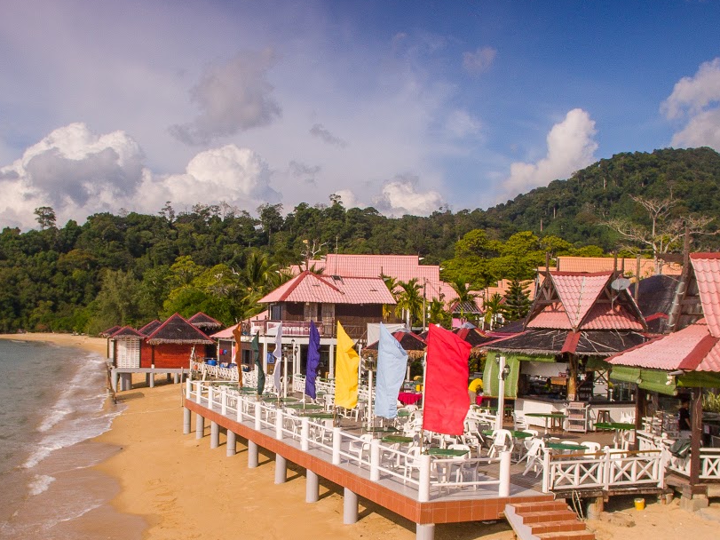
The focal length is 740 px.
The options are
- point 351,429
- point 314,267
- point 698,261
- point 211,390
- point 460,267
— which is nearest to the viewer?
point 698,261

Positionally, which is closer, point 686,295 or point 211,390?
point 686,295

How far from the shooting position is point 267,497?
1745 cm

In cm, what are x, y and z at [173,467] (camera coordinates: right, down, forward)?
(-563, 599, 2224)

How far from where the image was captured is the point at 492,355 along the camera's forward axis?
18525mm

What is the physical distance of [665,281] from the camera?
2510 cm

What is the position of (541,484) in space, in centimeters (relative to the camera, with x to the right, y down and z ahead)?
(327, 388, 1318)

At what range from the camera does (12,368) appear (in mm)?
67836

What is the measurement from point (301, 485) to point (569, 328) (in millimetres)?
7650

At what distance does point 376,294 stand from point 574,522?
26831 millimetres

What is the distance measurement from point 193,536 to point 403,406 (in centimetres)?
573

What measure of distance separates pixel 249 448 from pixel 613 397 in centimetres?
1064

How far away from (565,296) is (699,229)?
44024 mm

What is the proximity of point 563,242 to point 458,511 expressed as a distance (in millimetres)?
69117

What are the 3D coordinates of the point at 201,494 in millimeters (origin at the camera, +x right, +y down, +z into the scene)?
(-4055, 5747, 18764)

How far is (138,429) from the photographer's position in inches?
1210

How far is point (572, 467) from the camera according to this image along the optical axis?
13.0 metres

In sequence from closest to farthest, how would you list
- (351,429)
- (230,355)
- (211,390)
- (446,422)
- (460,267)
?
1. (446,422)
2. (351,429)
3. (211,390)
4. (230,355)
5. (460,267)

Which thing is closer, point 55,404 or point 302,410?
point 302,410

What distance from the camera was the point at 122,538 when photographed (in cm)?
1567

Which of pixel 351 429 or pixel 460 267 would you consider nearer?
pixel 351 429

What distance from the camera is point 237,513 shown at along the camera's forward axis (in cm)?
1639

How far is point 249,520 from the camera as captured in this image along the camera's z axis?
618 inches
